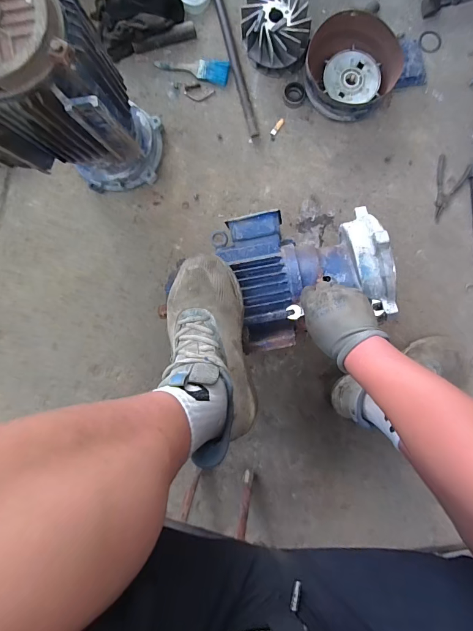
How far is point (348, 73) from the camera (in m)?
0.709
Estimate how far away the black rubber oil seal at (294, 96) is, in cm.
77.8
